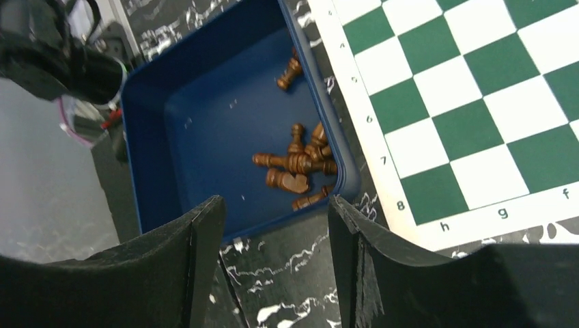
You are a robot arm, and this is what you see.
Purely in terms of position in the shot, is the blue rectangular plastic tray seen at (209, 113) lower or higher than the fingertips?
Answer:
Higher.
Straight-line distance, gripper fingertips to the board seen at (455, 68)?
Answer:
Approximately 17.8 cm.
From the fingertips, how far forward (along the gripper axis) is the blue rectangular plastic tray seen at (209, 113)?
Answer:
Approximately 16.4 cm.
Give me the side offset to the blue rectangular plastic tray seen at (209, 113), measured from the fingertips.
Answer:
Left 7.5 cm.
